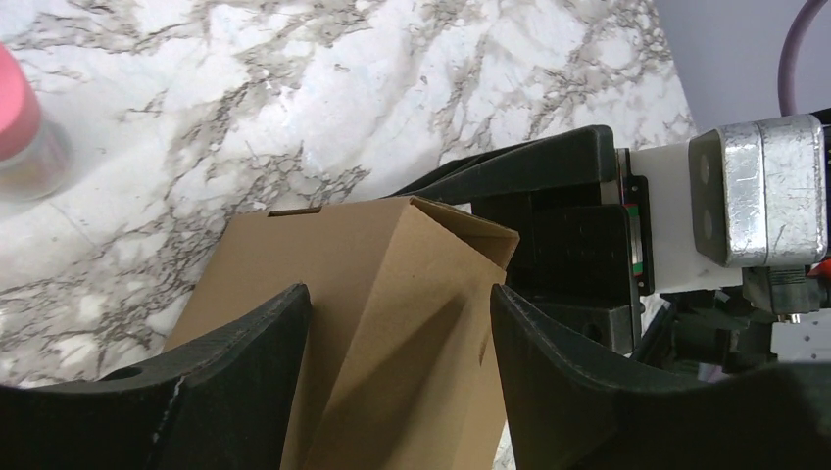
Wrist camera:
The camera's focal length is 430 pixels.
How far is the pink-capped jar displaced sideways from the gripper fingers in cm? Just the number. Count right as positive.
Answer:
-14.6
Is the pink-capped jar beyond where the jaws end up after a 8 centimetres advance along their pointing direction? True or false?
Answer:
false
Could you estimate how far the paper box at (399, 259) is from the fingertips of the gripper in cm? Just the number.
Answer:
1.7
